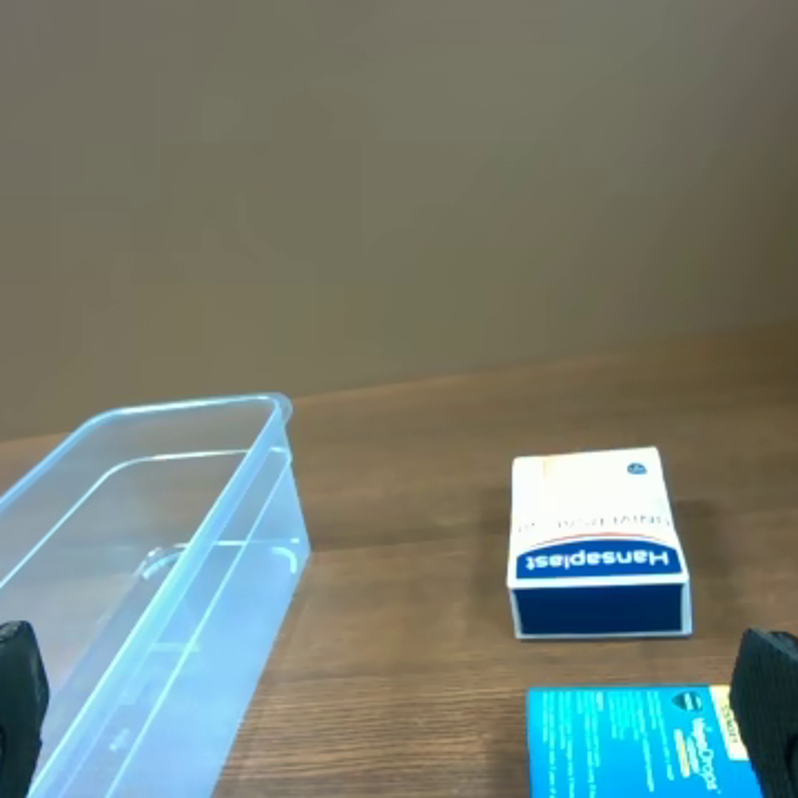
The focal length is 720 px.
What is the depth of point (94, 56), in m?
0.523
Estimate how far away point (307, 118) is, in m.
0.538
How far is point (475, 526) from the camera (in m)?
0.428
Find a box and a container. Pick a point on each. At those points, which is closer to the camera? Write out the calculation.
Box: pixel (599, 573), depth ≈ 32.0 cm
Container: pixel (136, 550), depth ≈ 44.3 cm
Compare the depths: 32.0 < 44.3
Closer: box
